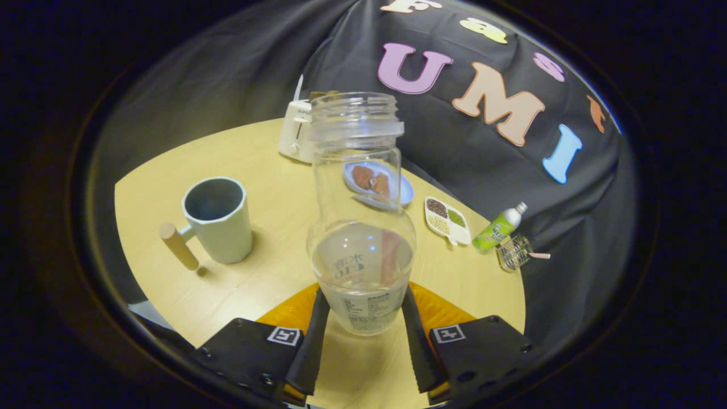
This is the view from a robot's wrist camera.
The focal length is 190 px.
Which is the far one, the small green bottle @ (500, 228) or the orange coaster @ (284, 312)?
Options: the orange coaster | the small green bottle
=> the small green bottle
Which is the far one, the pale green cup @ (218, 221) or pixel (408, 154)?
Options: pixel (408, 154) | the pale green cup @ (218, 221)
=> pixel (408, 154)
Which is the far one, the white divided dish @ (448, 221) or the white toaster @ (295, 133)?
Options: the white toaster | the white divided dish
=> the white divided dish
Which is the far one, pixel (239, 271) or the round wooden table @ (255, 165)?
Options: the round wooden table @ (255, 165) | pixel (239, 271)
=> the round wooden table @ (255, 165)
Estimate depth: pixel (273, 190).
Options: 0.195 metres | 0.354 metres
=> 0.354 metres
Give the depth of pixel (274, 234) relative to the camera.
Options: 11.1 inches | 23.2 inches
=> 11.1 inches
